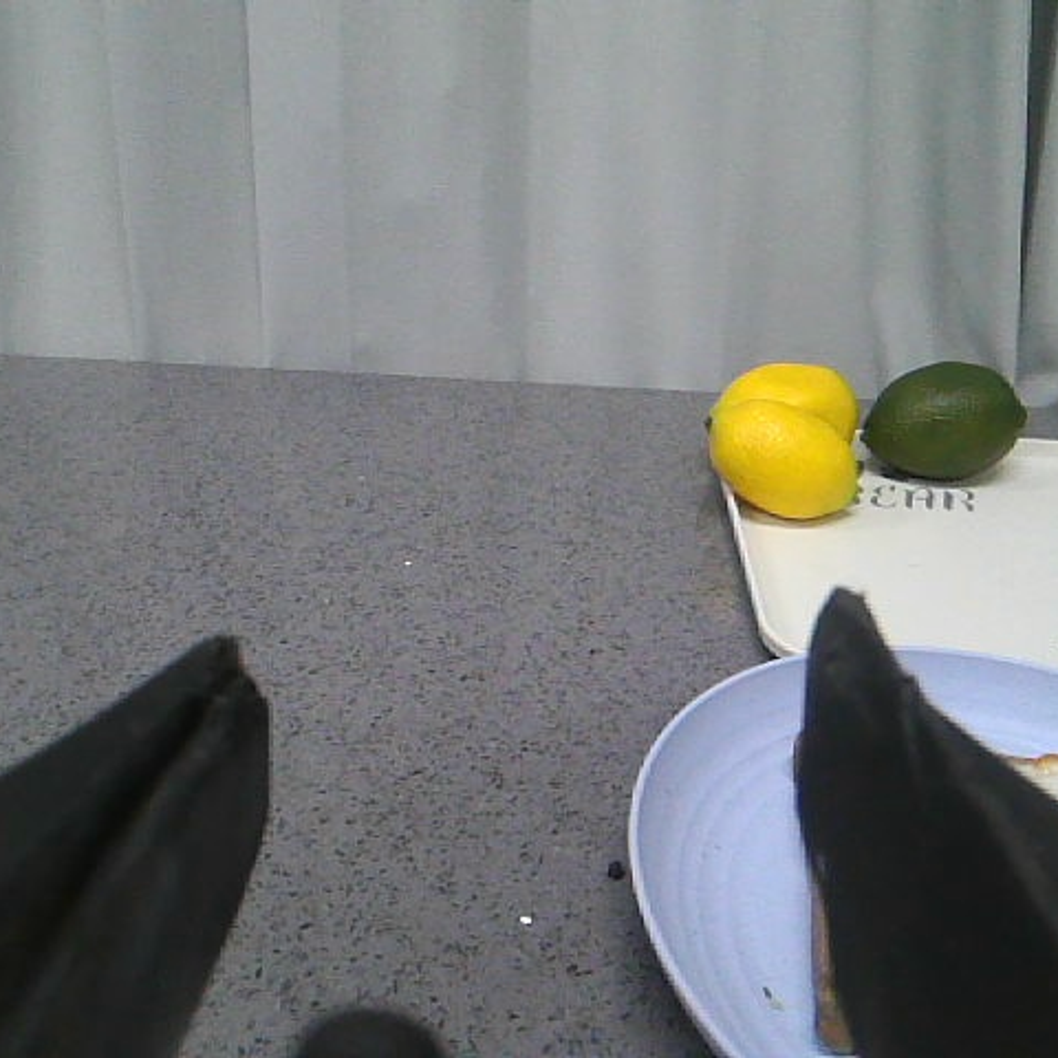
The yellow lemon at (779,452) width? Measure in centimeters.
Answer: 5.3cm
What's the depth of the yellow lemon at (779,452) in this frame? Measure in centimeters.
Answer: 54.4cm
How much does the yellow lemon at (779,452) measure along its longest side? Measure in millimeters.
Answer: 81mm
